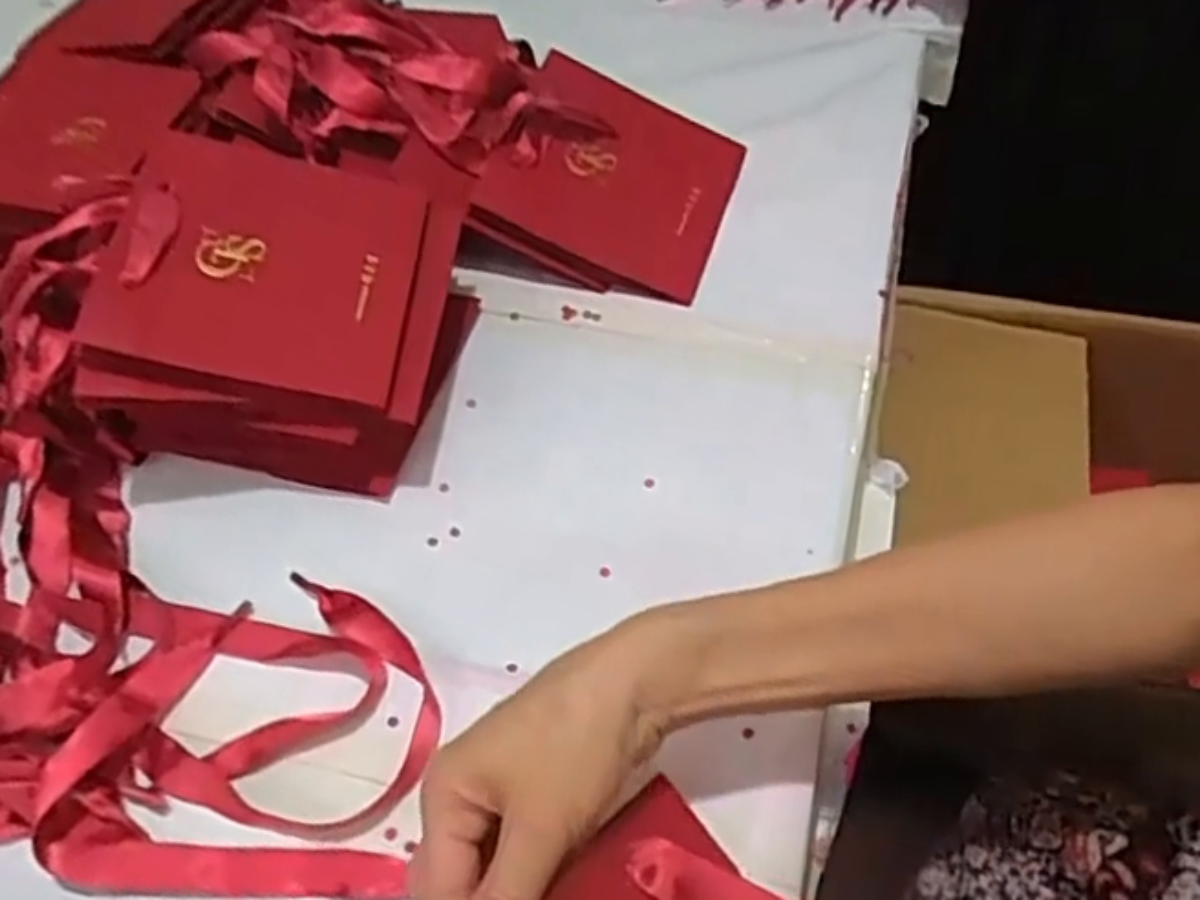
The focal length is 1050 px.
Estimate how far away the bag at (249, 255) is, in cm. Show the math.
Opposite edges: (101, 255), (405, 320)
Real size ≈ 15.6 cm
Size in pixels = sqrt((405 - 101)^2 + (320 - 255)^2) = 311 px
Depth = focal length * real size / size in pixels = 1050 * 15.6 / 311 = 52.7 cm
